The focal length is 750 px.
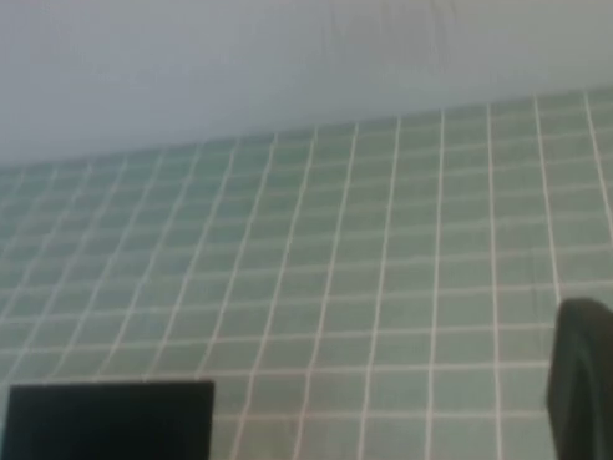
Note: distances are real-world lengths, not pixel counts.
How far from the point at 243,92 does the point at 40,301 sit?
32.6 centimetres

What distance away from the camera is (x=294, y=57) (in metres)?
0.852

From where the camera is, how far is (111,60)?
90.0 centimetres

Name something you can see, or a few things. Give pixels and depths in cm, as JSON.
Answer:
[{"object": "case", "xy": [104, 433], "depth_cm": 56.8}]

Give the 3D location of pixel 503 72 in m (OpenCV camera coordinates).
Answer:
(0.216, -0.172, 0.823)

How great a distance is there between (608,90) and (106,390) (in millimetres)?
604

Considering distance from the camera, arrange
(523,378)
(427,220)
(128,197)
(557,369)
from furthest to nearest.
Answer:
(128,197) → (427,220) → (523,378) → (557,369)

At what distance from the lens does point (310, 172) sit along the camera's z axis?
2.848 feet

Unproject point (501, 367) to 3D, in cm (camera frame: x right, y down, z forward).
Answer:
(15.2, 10.7, 59.0)

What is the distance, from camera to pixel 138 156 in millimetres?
1006

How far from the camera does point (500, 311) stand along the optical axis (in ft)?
2.076

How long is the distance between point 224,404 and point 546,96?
49.2 centimetres

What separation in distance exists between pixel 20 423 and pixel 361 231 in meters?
0.355

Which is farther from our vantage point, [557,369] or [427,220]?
[427,220]

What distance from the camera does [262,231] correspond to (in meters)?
0.809

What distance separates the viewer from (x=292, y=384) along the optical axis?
2.090ft

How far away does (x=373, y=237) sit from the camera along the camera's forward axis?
751 millimetres

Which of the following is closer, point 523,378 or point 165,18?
point 523,378
